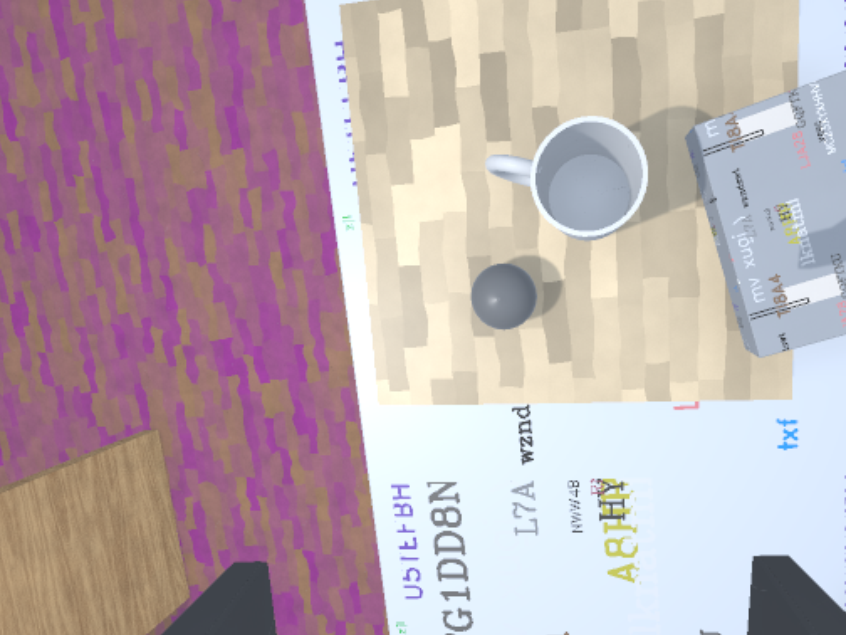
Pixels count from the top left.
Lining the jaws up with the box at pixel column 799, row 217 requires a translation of 0.188 m right and 0.077 m up.
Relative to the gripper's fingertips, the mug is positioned 0.051 m right, 0.108 m up and 0.328 m forward.
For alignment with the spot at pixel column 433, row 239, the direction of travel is left.
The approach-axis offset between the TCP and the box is 0.274 m.
